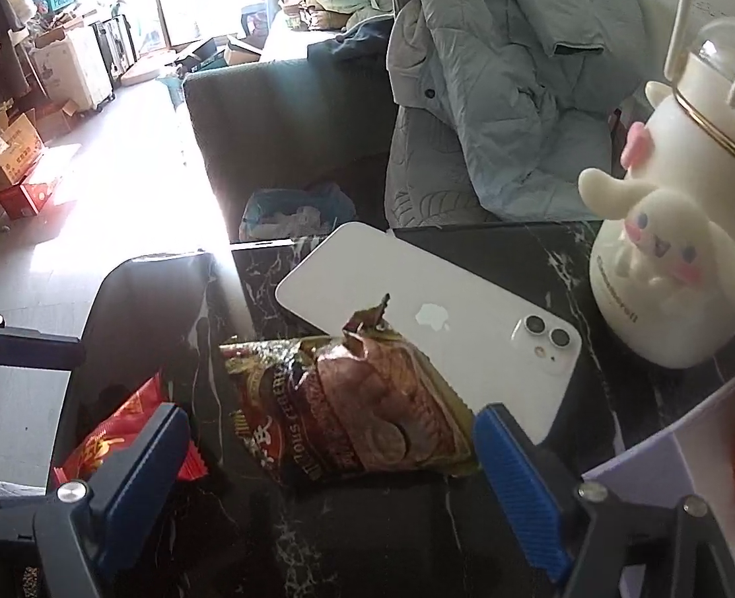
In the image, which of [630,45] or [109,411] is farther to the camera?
[630,45]

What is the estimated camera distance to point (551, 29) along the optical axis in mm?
483

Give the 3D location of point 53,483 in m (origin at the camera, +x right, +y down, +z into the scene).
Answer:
(-0.150, 0.092, 0.138)

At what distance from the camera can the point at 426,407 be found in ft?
0.433

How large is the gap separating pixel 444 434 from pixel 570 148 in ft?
2.371

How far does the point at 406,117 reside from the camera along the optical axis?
2.171ft

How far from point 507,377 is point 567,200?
542mm

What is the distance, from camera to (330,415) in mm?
125

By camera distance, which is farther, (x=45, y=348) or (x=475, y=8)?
(x=475, y=8)

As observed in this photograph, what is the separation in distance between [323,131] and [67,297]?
3.621ft

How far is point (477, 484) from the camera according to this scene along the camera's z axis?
0.486 feet

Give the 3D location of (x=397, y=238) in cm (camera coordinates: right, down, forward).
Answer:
(1.7, -3.3, 22.2)

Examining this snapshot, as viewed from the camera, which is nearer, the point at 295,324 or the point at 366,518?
the point at 366,518

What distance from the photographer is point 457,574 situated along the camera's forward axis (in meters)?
0.125

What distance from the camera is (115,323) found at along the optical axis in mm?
199

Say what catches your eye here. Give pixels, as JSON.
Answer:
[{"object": "box", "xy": [732, 433]}]

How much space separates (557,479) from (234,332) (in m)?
0.162

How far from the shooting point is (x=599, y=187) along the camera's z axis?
0.144 m
